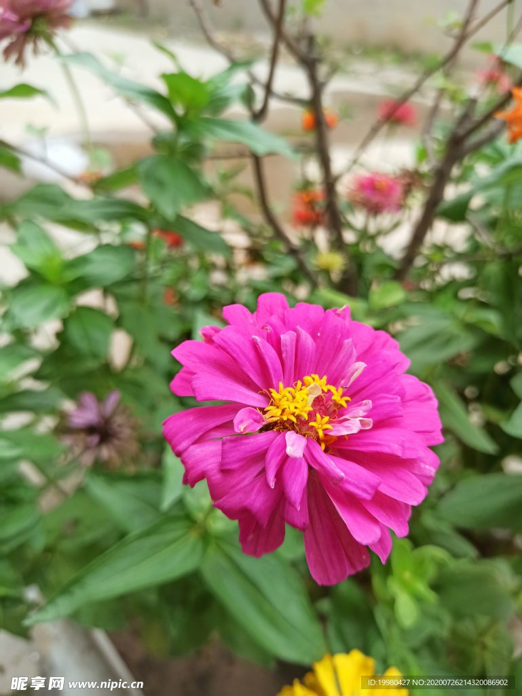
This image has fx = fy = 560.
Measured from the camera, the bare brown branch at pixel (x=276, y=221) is 316 millimeters away.
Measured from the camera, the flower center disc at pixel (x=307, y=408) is 142 millimeters away.
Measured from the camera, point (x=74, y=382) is 295 millimeters away.
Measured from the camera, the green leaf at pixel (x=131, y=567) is 189 millimeters away.
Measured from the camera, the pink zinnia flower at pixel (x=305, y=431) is 146 millimeters away.
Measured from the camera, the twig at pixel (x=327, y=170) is 303 millimeters away.
